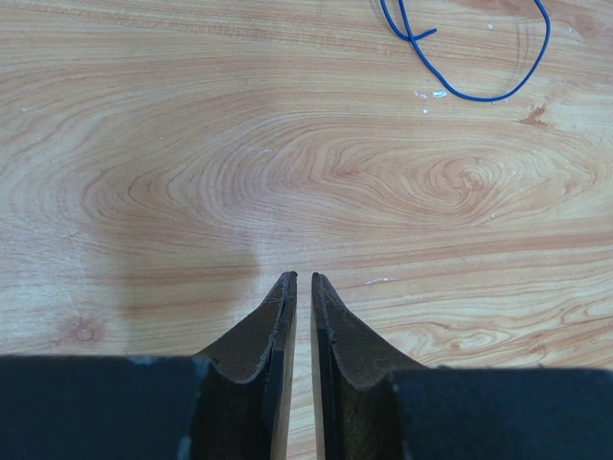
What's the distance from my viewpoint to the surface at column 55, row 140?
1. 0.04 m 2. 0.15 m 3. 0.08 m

2

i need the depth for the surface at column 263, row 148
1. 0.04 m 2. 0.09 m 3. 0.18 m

3

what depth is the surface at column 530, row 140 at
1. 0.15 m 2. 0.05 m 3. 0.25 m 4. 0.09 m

3

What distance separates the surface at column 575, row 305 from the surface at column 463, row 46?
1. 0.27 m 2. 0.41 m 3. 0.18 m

3

